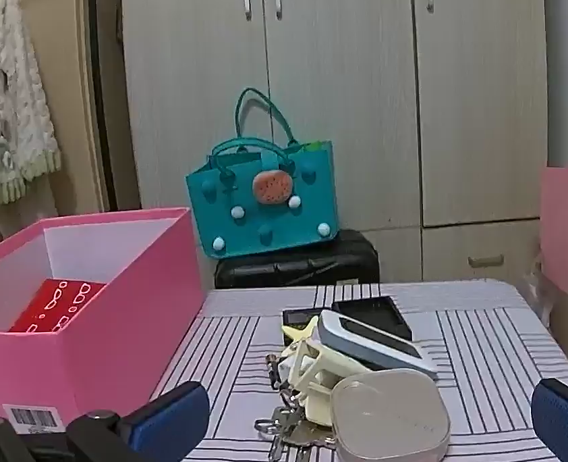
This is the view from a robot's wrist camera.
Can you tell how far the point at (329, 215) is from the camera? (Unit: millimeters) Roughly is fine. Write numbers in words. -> one thousand ninety-five millimetres
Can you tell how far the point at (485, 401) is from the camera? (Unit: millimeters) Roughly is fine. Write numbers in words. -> three hundred forty-four millimetres
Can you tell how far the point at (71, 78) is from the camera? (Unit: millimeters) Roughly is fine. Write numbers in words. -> one thousand two hundred ninety-four millimetres
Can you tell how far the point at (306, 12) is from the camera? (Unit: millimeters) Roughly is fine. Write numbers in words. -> one thousand one hundred thirty-two millimetres
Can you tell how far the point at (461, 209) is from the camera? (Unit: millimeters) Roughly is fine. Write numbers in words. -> one thousand two hundred fifty-seven millimetres
